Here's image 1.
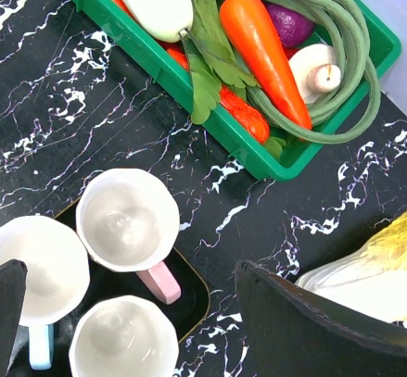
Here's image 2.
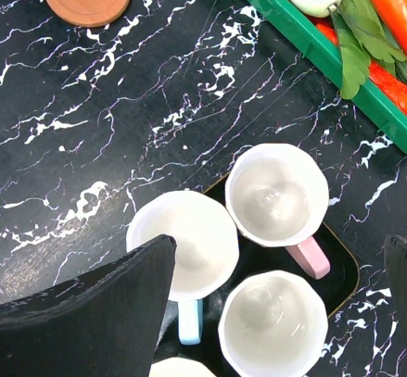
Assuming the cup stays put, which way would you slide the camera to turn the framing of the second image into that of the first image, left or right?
right

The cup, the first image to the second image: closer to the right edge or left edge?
right edge

